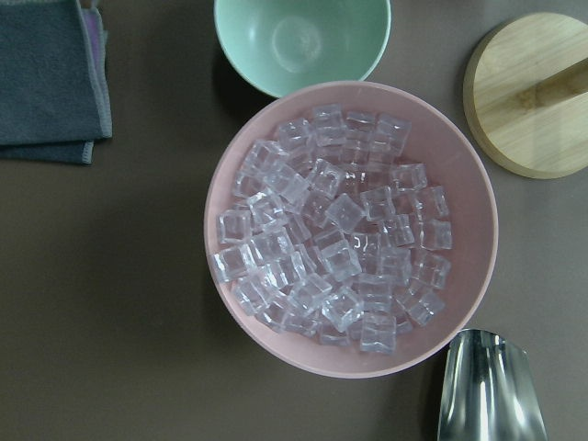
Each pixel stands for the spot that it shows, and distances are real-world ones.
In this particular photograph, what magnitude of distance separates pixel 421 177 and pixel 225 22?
0.643ft

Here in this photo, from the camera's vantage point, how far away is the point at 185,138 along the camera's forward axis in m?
0.38

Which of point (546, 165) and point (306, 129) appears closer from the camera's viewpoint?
point (306, 129)

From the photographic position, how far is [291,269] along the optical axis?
0.32 metres

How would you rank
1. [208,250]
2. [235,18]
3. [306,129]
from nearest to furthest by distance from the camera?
[208,250] → [306,129] → [235,18]

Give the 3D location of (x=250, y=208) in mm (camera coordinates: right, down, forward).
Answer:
(-32, -8, 307)

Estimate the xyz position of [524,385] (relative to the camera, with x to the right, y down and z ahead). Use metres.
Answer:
(0.203, 0.147, 0.375)

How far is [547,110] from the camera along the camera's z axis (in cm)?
38.5

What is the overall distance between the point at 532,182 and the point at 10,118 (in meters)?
0.46

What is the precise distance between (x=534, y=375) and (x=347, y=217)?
24.1 cm

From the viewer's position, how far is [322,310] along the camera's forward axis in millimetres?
319

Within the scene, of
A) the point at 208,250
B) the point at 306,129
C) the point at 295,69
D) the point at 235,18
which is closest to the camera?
the point at 208,250

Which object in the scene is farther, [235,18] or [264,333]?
[235,18]

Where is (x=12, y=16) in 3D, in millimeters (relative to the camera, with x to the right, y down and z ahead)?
(-238, -171, 354)

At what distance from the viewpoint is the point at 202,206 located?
376 mm

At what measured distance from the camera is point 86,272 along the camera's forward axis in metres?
0.37

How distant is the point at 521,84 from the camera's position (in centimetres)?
38.2

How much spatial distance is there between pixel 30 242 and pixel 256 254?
21.1cm

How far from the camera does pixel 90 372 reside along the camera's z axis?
370mm

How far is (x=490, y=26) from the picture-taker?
0.39 meters

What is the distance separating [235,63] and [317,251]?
0.513 ft

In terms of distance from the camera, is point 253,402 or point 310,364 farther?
point 253,402

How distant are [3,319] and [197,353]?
0.553ft
